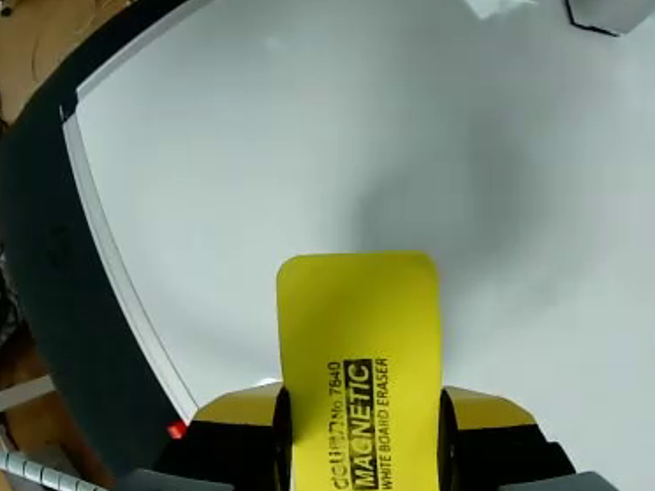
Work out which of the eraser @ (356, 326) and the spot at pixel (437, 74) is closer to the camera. Closer: the eraser @ (356, 326)
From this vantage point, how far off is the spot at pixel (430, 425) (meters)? About 0.095 m from the camera.
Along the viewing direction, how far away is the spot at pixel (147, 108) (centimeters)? Somewhere near 22.3 cm.
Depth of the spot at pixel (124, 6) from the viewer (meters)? The depth is 1.073 m.
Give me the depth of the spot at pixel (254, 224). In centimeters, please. I'd estimate 21.0 cm.
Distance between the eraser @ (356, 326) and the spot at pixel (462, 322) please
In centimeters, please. Approximately 11.5 cm.
